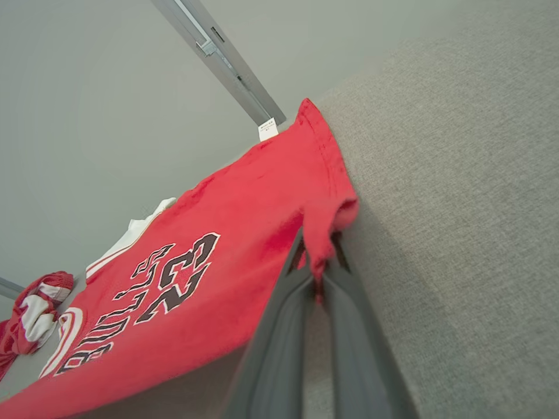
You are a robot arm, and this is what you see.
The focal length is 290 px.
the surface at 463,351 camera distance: 122 mm
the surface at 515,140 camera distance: 163 mm
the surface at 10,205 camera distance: 755 mm
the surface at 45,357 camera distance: 400 mm
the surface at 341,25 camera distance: 595 mm
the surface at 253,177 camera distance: 318 mm
